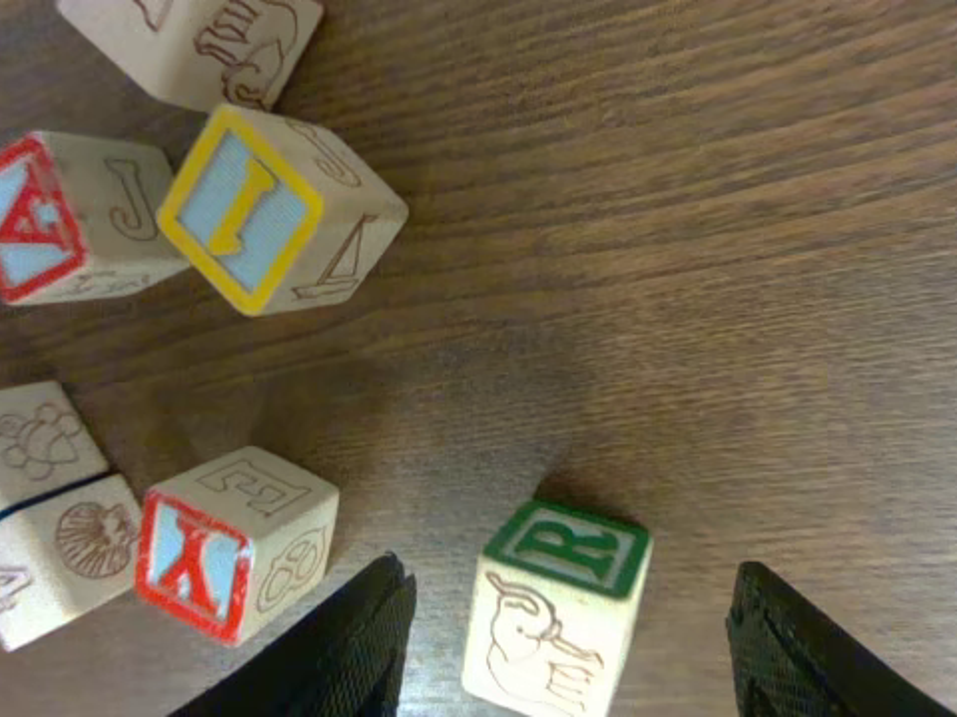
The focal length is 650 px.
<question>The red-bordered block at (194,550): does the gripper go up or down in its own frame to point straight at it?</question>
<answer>down</answer>
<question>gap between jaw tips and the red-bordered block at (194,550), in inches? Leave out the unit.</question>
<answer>3.7</answer>
